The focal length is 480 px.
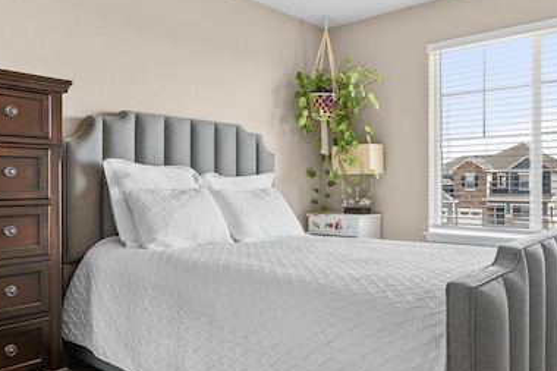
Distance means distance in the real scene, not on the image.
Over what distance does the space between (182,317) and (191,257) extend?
0.32 meters

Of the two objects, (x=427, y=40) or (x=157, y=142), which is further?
(x=427, y=40)

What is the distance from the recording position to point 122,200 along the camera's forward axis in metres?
2.73

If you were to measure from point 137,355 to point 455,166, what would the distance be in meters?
2.96

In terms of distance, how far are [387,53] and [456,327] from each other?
11.4 feet

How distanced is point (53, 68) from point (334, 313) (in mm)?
2248

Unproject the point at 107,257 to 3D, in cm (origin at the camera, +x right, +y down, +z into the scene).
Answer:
(-89, 37, 250)

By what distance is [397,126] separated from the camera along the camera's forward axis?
4284 millimetres

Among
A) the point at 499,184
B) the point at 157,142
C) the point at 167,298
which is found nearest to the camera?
the point at 167,298

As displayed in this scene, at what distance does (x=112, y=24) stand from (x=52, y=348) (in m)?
1.99

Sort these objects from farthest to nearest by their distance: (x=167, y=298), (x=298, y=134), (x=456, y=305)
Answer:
(x=298, y=134)
(x=167, y=298)
(x=456, y=305)

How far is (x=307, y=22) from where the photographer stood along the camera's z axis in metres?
4.59

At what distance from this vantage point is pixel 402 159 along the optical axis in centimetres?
426

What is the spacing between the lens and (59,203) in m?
2.31

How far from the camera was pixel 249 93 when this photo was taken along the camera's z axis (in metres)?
4.05

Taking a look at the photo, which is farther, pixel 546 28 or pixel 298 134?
pixel 298 134

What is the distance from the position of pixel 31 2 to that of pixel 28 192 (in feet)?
4.07

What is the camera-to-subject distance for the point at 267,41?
4198mm

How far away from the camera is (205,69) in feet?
12.1

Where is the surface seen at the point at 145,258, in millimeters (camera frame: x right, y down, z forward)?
(-640, 353, 2320)

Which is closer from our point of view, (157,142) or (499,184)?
(157,142)

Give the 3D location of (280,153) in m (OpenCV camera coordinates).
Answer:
(0.02, -0.29, 4.35)

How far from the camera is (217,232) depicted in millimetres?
2776
